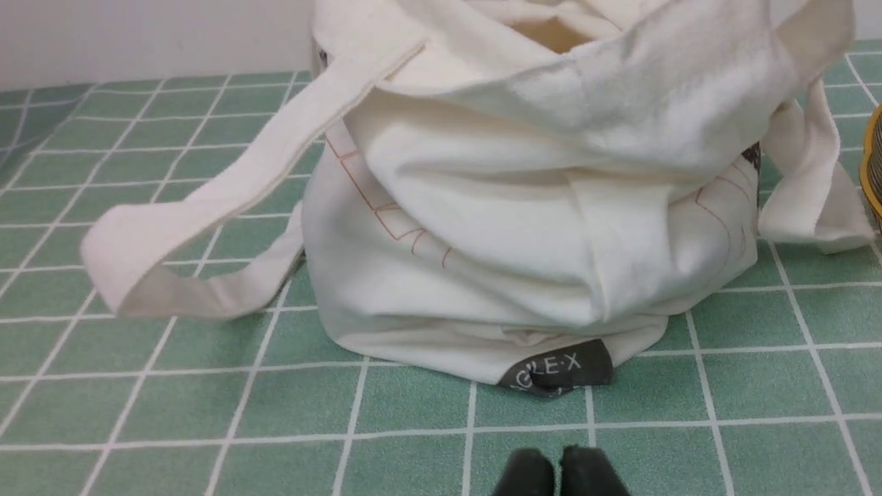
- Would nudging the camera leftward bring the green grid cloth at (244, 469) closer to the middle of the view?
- yes
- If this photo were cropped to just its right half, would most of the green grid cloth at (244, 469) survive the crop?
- no
